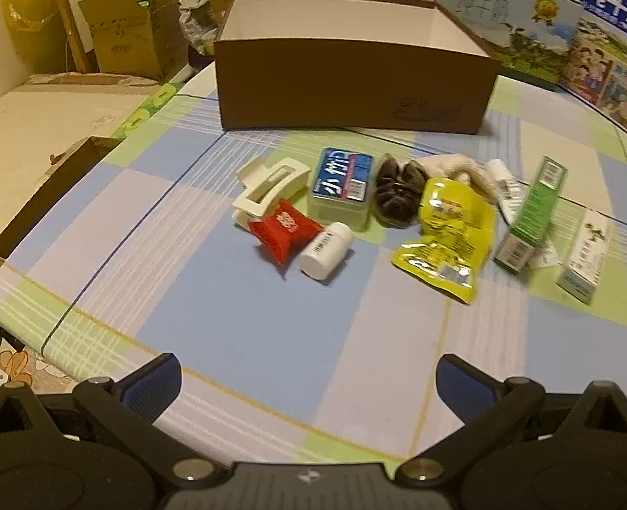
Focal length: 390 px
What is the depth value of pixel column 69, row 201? Pixel column 69, row 201 sits 36.7 cm from the camera.
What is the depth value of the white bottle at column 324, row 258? The white bottle at column 324, row 258 sits 30.3 cm from the camera.
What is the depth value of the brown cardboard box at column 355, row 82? The brown cardboard box at column 355, row 82 sits 41.7 cm from the camera.
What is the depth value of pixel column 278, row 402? Pixel column 278, row 402 sits 25.2 cm from the camera.
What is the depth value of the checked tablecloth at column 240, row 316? The checked tablecloth at column 240, row 316 sits 29.3 cm from the camera.
